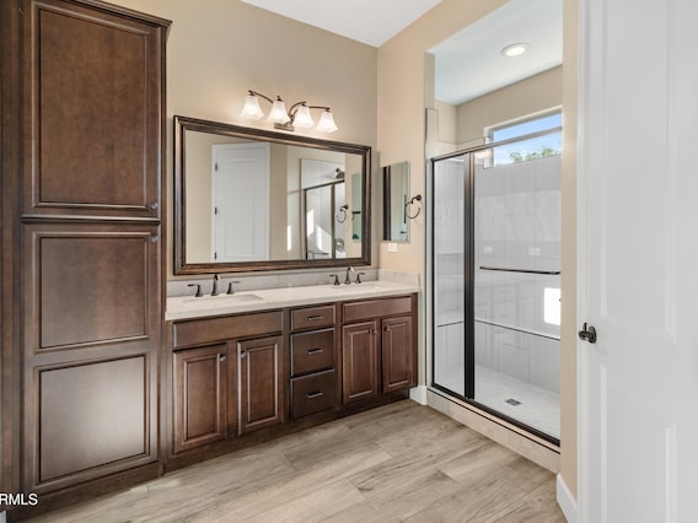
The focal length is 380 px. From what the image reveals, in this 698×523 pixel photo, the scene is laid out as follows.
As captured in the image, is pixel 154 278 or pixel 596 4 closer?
pixel 596 4

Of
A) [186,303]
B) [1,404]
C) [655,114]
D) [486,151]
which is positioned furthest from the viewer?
[486,151]

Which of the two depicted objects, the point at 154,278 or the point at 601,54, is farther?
the point at 154,278

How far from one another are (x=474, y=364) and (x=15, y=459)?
9.21 feet

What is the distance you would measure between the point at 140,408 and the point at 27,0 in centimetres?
199

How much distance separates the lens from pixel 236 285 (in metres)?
2.84

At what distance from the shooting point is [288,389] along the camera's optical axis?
2.49m

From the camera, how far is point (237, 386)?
7.52 ft

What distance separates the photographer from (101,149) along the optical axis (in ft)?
6.08

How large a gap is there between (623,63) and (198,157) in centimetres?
240

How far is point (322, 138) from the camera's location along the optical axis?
3.22 meters

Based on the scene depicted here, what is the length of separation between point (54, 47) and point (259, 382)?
2030 mm

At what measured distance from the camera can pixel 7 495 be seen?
1.67 metres

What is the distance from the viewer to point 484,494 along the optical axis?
1963mm

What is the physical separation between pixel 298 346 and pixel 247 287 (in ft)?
2.20

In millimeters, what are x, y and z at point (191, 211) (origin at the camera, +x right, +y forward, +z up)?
(-1094, 2612, 345)

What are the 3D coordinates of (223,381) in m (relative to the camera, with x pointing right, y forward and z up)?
(-0.75, 2.23, -0.71)

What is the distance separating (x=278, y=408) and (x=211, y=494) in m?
0.61

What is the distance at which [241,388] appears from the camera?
2306mm

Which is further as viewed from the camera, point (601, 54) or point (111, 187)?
point (111, 187)

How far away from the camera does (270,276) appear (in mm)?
3011

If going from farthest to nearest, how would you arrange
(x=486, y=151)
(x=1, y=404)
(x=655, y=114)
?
1. (x=486, y=151)
2. (x=1, y=404)
3. (x=655, y=114)

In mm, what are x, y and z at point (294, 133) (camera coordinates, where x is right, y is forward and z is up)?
(-445, 3072, 1041)
